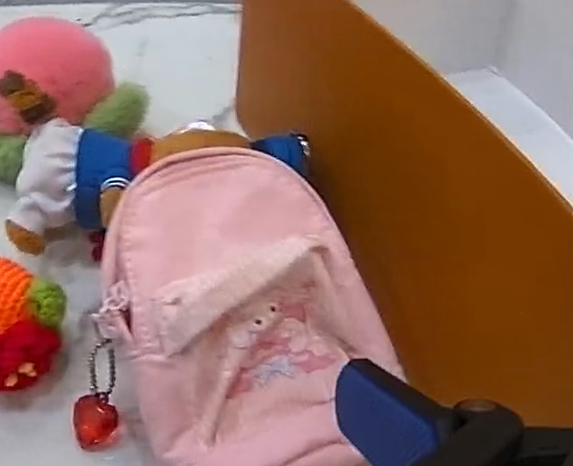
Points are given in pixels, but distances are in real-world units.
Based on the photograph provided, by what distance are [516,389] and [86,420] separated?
0.502 feet

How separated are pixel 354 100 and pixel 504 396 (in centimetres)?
12.9

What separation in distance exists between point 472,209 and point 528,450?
136 mm

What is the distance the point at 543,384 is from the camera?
198 mm

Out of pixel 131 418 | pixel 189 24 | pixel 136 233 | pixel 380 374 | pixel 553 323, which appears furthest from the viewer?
pixel 189 24

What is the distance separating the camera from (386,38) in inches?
9.23

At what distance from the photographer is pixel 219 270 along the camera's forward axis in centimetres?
21.6

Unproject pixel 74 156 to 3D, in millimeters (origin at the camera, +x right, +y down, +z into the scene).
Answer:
(-88, -32, 264)

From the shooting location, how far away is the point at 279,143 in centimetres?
27.5

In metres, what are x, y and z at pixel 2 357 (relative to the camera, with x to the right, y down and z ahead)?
(-0.102, 0.047, 0.222)

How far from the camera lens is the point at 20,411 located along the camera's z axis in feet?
0.771

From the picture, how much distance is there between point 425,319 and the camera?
10.03 inches

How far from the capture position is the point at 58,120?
27.5 cm

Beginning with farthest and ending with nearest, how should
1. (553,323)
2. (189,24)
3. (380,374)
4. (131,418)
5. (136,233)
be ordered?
(189,24) → (131,418) → (136,233) → (553,323) → (380,374)

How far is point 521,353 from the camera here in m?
0.206

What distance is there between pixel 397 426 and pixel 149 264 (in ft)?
0.397

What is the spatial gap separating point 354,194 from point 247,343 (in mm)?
97

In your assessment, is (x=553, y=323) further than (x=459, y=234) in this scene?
No

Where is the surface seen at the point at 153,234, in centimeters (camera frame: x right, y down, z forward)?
(-4.4, 0.0, 21.7)

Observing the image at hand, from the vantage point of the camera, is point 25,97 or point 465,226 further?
point 25,97

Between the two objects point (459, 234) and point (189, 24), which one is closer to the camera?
point (459, 234)

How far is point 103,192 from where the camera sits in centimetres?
25.2

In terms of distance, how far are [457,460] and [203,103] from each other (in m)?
0.340
